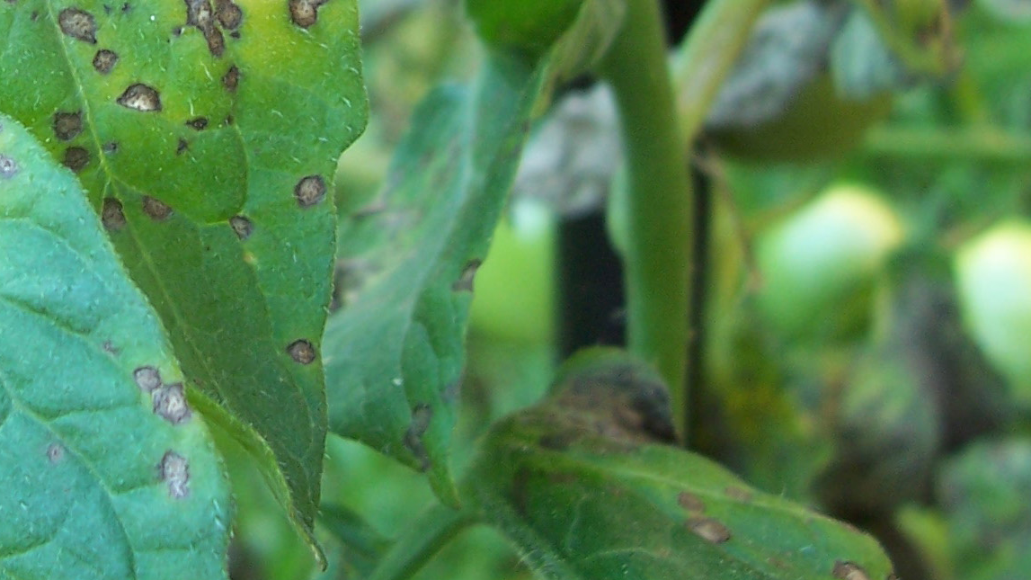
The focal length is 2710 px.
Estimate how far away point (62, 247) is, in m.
0.329
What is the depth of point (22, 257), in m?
0.329
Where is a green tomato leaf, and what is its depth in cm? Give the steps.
Pixel: (434, 253)
Edges: (359, 440), (591, 2)
Span in pixels = √((591 − 359)² + (440 − 2)²) = 496 px
True span ≈ 7.4 cm
Depth = focal length × true span ÷ span in pixels = 2710 × 7.4 ÷ 496 = 40.4 cm
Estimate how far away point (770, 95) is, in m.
0.527
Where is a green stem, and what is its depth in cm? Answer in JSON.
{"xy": [652, 187], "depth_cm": 44.6}
